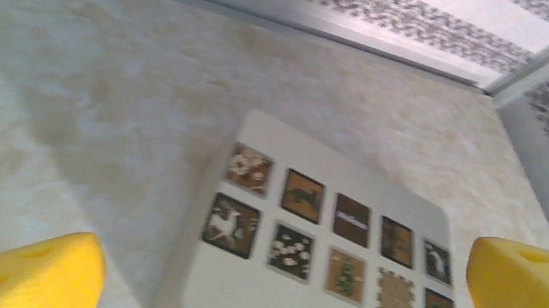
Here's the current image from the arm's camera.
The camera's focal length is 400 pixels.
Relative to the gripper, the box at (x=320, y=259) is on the right.
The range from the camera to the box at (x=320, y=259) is 30.6 centimetres.
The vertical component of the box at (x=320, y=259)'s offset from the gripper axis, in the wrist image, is 16.6 centimetres down.
